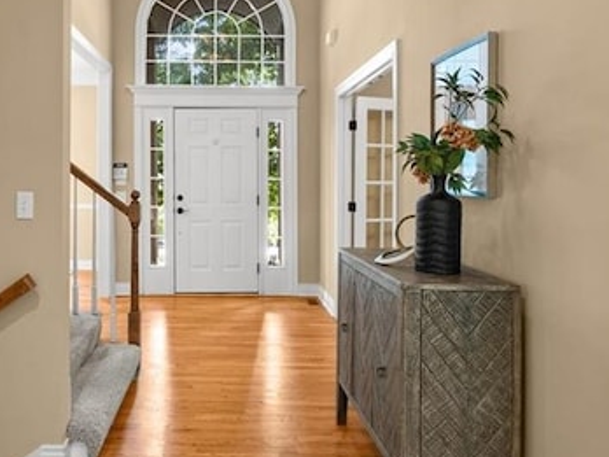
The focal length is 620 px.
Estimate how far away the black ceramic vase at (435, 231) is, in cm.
223.8
